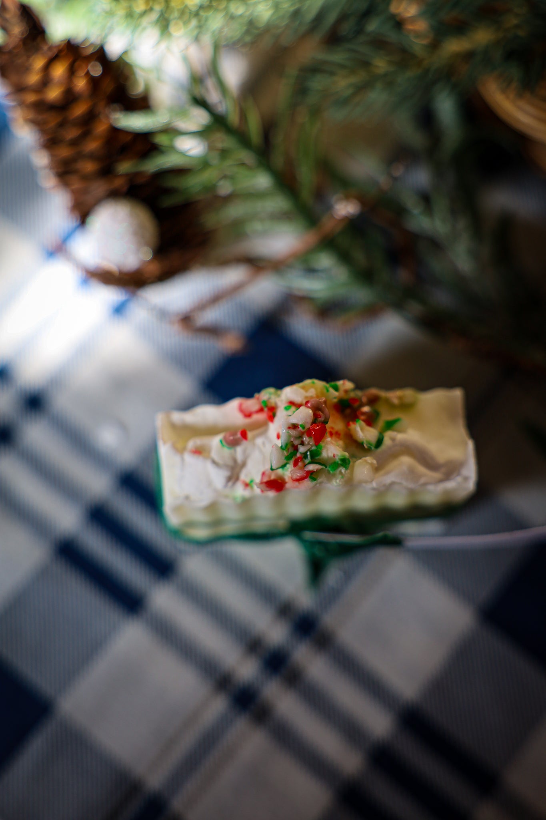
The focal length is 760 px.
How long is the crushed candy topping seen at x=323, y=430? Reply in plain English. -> I make the crushed candy topping seen at x=323, y=430 about 0.046 metres.
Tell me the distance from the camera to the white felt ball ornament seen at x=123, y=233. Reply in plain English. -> Its depth is about 0.214 metres.
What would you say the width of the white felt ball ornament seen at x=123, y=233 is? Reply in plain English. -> My estimate is 0.022 metres.
